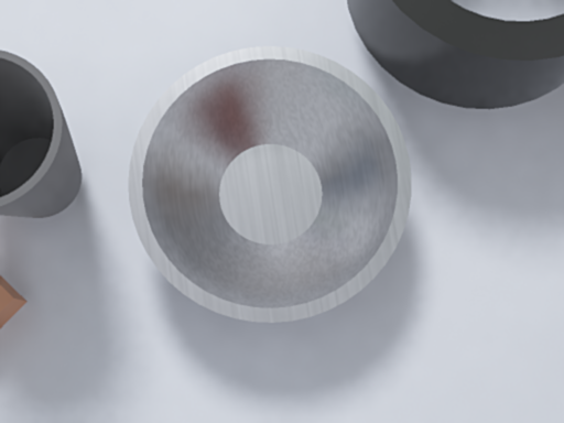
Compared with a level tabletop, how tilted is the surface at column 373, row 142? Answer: 46 degrees
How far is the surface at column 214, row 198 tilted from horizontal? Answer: 37 degrees
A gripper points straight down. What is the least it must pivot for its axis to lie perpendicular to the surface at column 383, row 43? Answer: 90 degrees
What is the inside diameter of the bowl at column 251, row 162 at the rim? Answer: 8.5 centimeters
